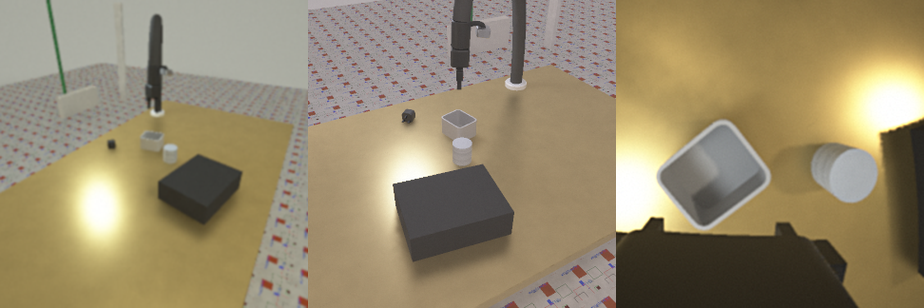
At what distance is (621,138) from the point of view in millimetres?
316

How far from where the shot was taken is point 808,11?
33.4 centimetres

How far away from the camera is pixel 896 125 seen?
1.238 feet

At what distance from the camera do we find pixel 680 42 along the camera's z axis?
312 mm

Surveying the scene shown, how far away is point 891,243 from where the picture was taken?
406 millimetres

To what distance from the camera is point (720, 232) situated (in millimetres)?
356
